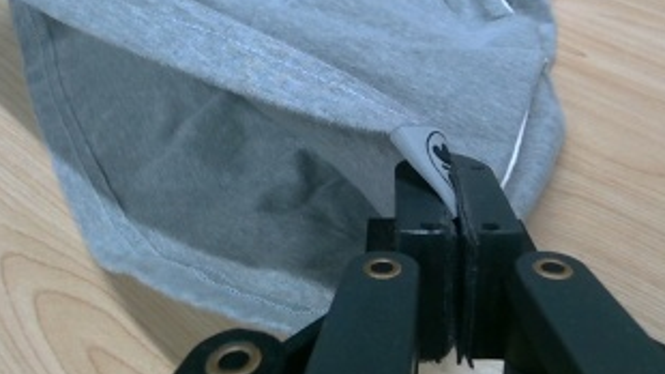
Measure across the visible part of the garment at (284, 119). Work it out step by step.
Physical size ≈ 28.5 cm
Opposite edges: (39, 119), (560, 119)
Size in the image = 560 − 39 = 521 px
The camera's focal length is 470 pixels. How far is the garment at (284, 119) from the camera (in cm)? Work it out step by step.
Depth = focal length × physical size / size in the image = 470 × 28.5 / 521 = 25.7 cm
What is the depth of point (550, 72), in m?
0.279
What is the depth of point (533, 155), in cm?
23.4
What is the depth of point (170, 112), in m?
0.247
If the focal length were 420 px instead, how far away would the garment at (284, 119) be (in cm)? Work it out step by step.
Depth = focal length × physical size / size in the image = 420 × 28.5 / 521 = 23.0 cm
